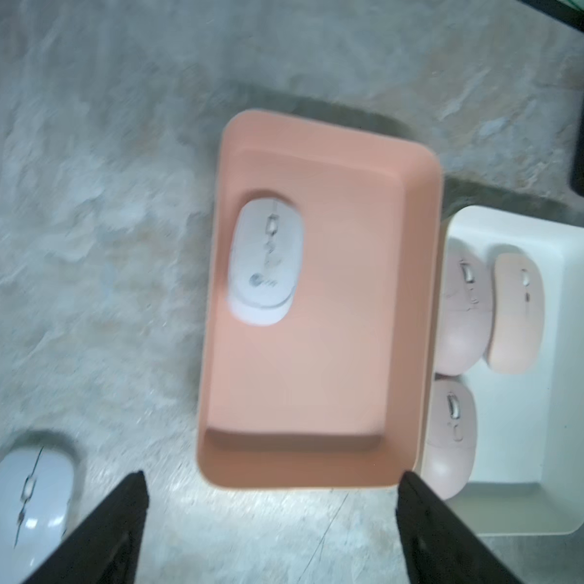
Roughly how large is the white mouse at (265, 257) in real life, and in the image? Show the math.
True size ≈ 10.0 cm
Opposite edges: (257, 325), (273, 198)
Size in pixels = sqrt((273 - 257)^2 + (325 - 198)^2) = 128 px
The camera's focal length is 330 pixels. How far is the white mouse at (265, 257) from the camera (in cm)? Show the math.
Distance from the camera = focal length * true size / size in pixels = 330 * 10.0 / 128 = 25.8 cm
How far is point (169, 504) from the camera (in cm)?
27.9
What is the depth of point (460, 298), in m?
0.29
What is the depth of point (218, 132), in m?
0.28
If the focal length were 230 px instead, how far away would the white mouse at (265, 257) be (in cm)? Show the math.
Distance from the camera = focal length * true size / size in pixels = 230 * 10.0 / 128 = 18.0 cm
